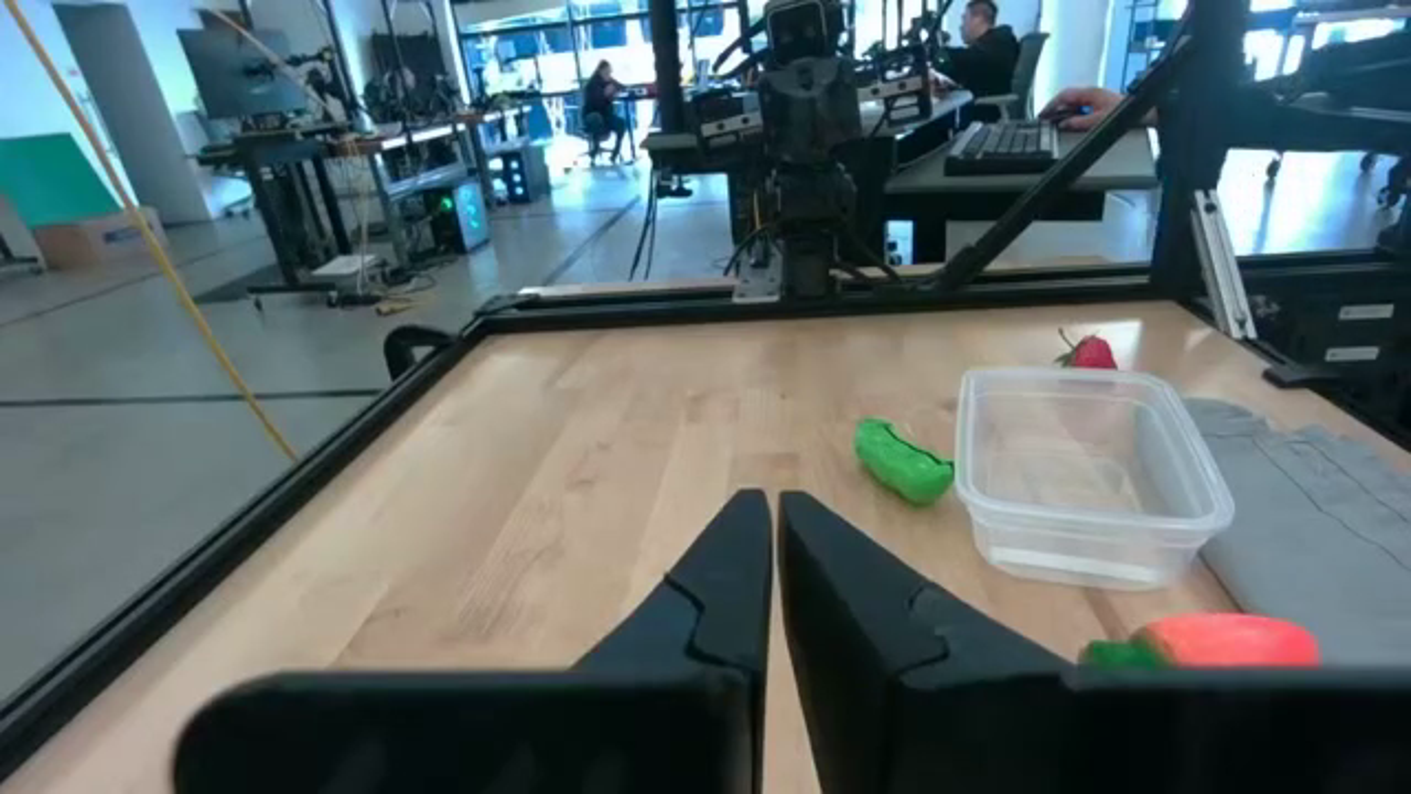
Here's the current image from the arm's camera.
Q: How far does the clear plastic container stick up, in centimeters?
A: 5.1 centimetres
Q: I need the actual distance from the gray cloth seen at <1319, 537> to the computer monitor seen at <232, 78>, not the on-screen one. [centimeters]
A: 482.4 centimetres
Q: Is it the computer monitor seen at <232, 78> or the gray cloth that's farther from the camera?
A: the computer monitor
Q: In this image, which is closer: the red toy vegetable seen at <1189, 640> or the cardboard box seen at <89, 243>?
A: the red toy vegetable
